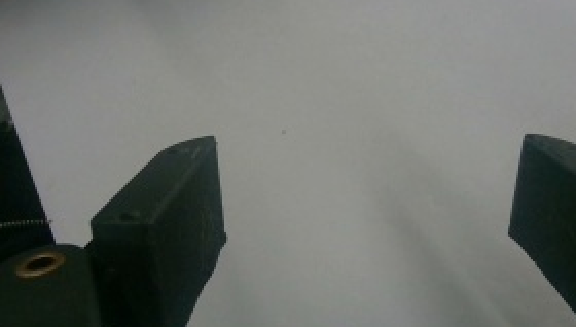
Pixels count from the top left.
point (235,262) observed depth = 18.0 centimeters.
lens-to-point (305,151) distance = 19.3 centimeters.
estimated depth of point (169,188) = 8.2 centimeters.
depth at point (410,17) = 20.9 centimeters.
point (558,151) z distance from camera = 8.5 centimeters.
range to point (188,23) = 25.9 centimeters.
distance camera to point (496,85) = 17.7 centimeters.
